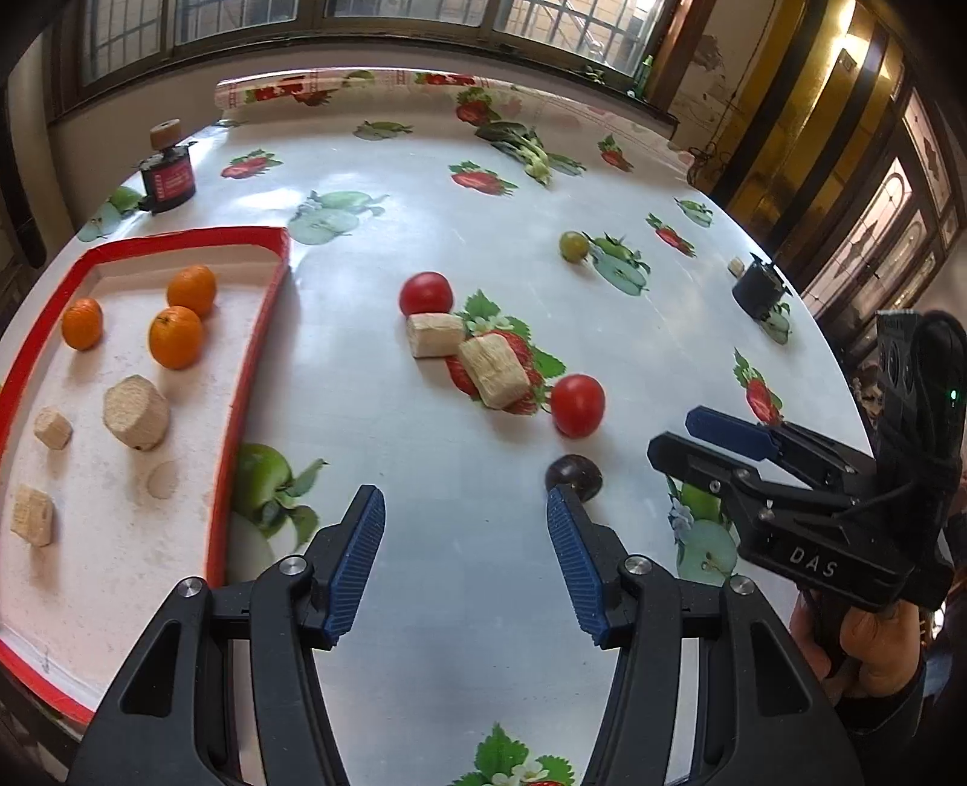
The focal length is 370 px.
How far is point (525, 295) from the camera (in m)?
0.26
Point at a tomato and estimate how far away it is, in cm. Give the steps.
Pixel: (579, 394)
Opposite edges: (577, 374), (577, 438)
Apparent size = 438 − 374 = 64 px
Real size ≈ 3.4 cm
Distance from the camera = focal length × real size ÷ apparent size = 370 × 3.4 ÷ 64 = 19.7 cm
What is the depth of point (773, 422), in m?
0.26
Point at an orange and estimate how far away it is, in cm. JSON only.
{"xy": [176, 334], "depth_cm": 15.3}
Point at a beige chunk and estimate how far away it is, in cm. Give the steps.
Pixel: (488, 358)
Opposite edges: (477, 338), (513, 402)
Apparent size = √((513 − 477)² + (402 − 338)²) = 73 px
Real size ≈ 3.8 cm
Distance from the camera = focal length × real size ÷ apparent size = 370 × 3.8 ÷ 73 = 19.3 cm
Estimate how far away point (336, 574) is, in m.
0.07
